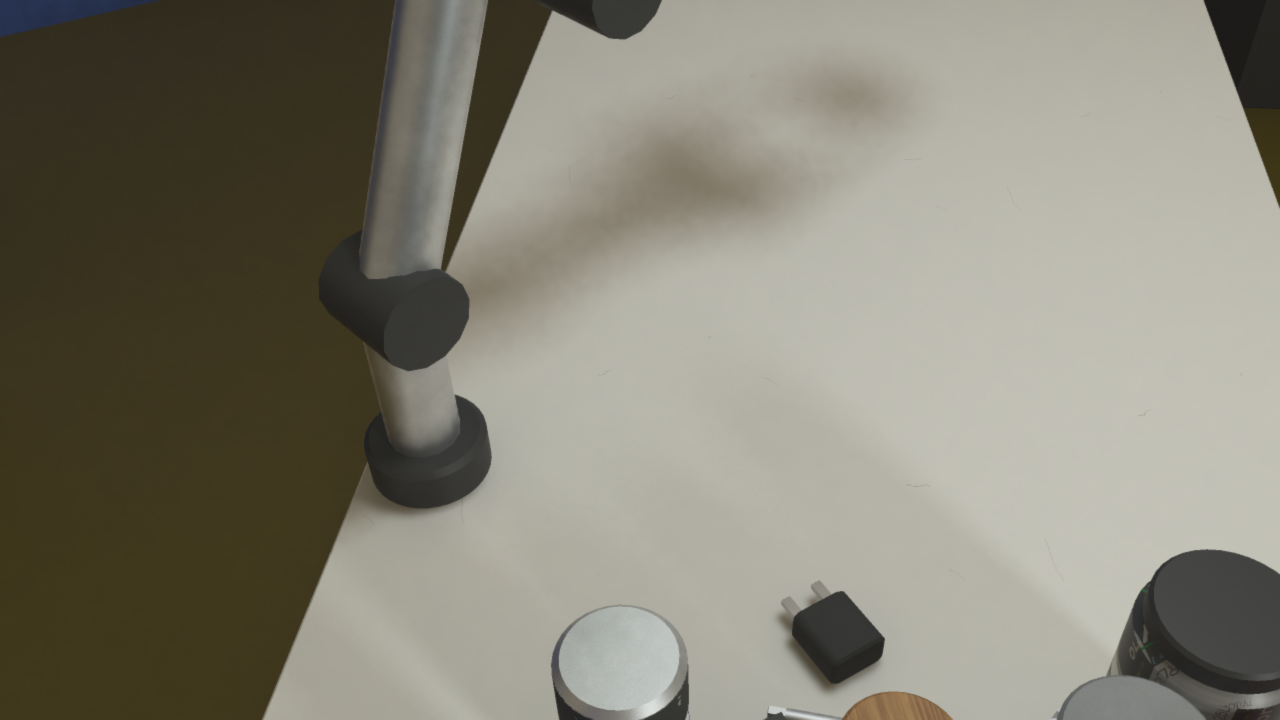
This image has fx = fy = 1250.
Operator: Find the distance between the charger seen at (835, 634) and the camera. Tell me briefly.
Robot: Looks like 71.9 centimetres.
Operator: Depth estimate for the surface at (542, 707), please. Tell me briefly.
Robot: 72.0 centimetres, roughly.
Operator: Estimate how far from the lens the surface at (653, 651) is. Tell me briefly.
Robot: 60.1 centimetres.
Operator: The surface at (482, 296) — depth? Tell me briefly.
Robot: I'd estimate 98.9 centimetres.
Operator: What's the depth to the surface at (416, 339)? Tell me briefly.
Robot: Looks like 73.7 centimetres.
